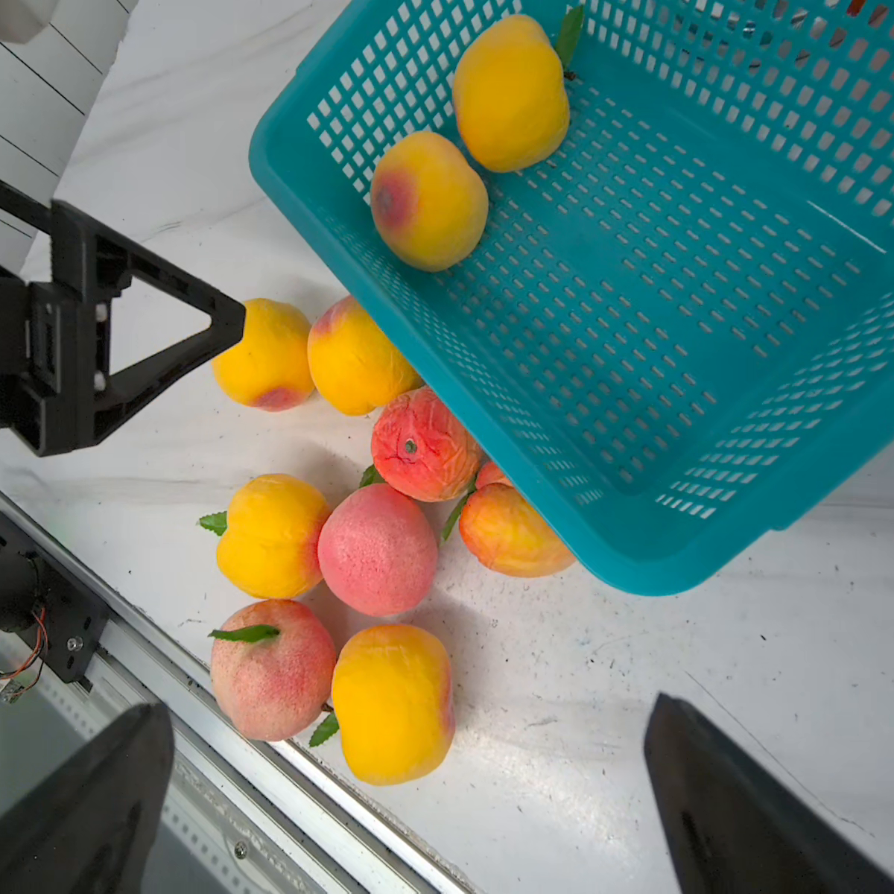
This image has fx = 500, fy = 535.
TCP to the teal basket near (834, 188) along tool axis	24.9cm
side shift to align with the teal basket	23.5cm to the right
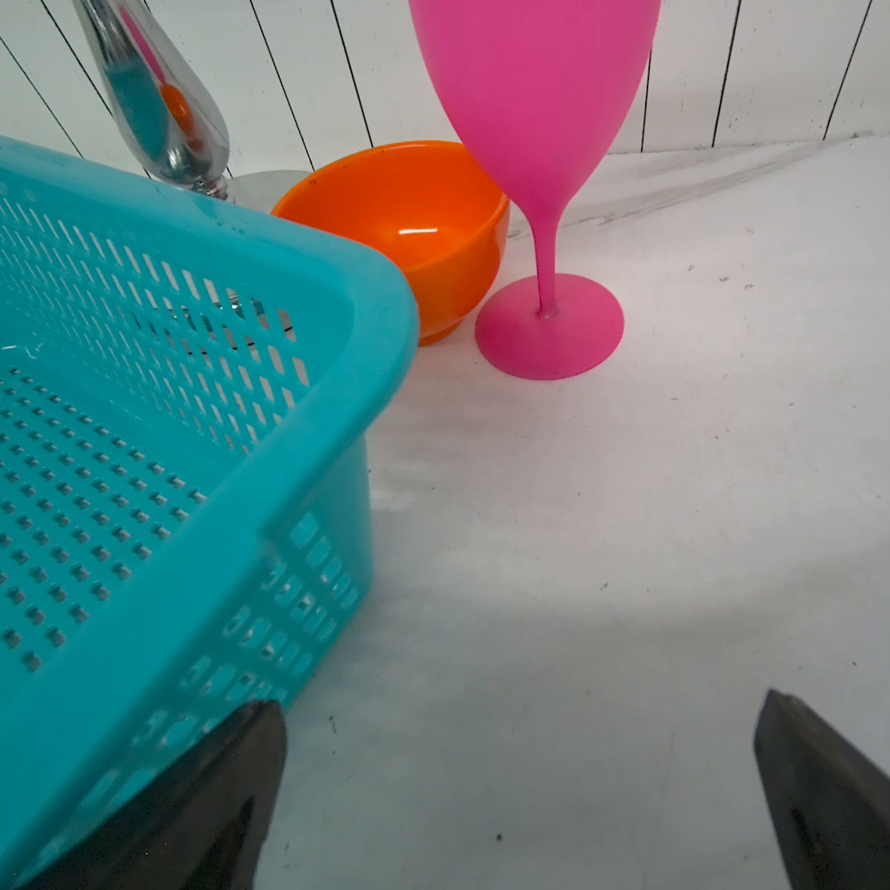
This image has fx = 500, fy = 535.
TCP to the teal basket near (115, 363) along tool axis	15.5cm
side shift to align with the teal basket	18.6cm to the left
